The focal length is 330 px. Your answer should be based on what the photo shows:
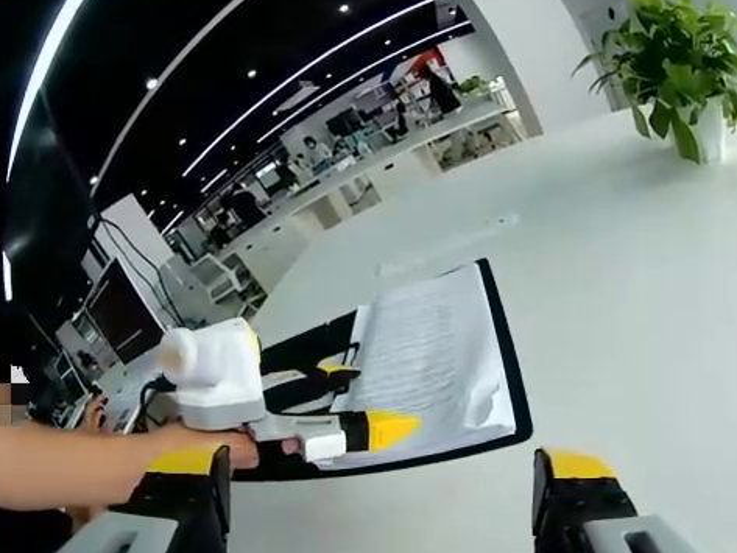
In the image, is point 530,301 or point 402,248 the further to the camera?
point 402,248

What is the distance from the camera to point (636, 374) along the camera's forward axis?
7.94 inches

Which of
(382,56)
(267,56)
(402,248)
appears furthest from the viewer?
(382,56)

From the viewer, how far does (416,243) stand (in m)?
0.697

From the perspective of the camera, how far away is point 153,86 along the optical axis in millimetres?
2185

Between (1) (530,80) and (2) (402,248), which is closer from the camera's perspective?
(2) (402,248)

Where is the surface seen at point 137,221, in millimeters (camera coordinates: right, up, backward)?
(-3424, 905, -3990)

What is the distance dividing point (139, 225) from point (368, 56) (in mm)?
4979

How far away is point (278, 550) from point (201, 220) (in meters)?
5.656

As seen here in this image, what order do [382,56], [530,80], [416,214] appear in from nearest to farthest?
1. [416,214]
2. [530,80]
3. [382,56]

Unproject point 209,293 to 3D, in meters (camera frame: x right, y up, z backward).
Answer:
(-1.762, -0.157, -3.348)

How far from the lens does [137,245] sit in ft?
12.645

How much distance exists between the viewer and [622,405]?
19.0 cm

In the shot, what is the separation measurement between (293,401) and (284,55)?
502.2cm

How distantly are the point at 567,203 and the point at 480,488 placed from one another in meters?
0.491

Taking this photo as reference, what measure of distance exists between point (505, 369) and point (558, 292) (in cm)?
12.6

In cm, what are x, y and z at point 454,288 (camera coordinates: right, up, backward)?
(12.3, -1.7, -46.1)

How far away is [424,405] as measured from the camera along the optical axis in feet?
1.001

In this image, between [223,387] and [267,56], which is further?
[267,56]

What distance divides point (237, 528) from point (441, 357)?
326 millimetres

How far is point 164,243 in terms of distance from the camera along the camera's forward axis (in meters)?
4.194

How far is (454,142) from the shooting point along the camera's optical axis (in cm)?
430.6

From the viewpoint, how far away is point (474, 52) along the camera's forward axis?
519.3 cm
